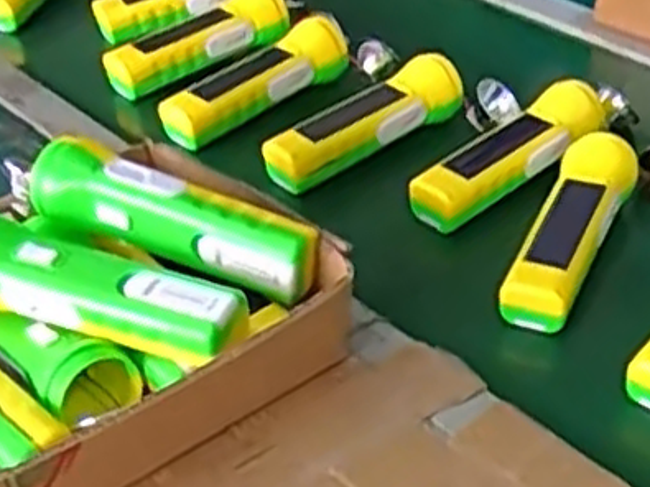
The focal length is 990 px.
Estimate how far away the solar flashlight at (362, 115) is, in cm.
76.0
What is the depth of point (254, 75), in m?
0.79
